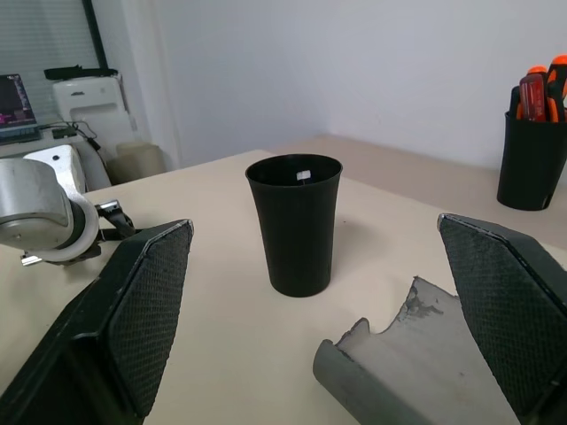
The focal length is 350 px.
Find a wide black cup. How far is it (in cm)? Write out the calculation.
Location: (286, 174)
Edges: (294, 154), (294, 296)
Size in the image = 296 - 154 = 142 px
Actual size ≈ 13.3 cm
Depth = focal length · actual size / size in the image = 350 · 13.3 / 142 = 32.8 cm
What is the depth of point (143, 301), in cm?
6.8
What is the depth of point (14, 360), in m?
0.28
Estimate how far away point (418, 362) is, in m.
0.25
